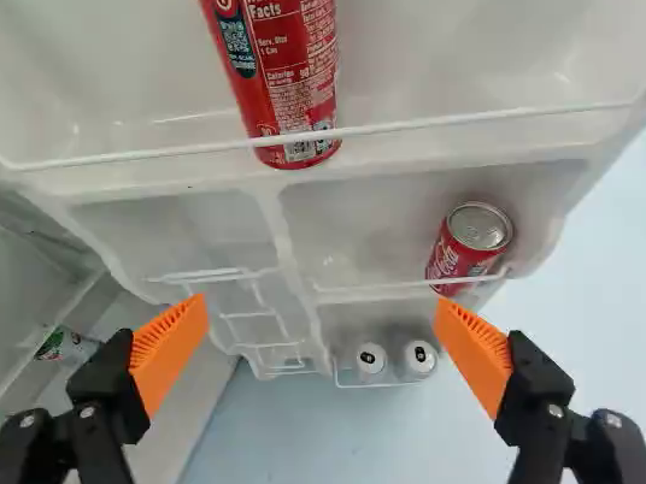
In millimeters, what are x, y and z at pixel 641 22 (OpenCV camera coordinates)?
(157, -108, 131)

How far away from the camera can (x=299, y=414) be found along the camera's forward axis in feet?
2.06

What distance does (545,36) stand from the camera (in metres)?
0.17

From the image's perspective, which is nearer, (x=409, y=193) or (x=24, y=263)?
(x=409, y=193)

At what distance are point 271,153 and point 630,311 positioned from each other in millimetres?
938

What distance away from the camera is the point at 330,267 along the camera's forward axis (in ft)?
1.13

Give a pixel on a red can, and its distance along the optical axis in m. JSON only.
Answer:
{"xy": [277, 52], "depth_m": 0.115}

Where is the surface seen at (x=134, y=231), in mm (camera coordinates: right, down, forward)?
(-156, -8, 239)

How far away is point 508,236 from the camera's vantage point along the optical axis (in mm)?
252

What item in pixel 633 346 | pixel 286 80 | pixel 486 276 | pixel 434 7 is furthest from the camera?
pixel 633 346

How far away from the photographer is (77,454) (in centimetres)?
9.0

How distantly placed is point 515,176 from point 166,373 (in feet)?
0.90

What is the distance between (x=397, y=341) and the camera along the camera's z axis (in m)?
0.52

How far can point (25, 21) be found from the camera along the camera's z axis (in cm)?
15.4

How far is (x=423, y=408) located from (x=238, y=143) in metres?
0.66

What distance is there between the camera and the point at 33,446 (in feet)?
0.29

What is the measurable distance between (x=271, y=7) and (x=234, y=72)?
3.3 cm

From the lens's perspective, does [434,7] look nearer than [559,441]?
No
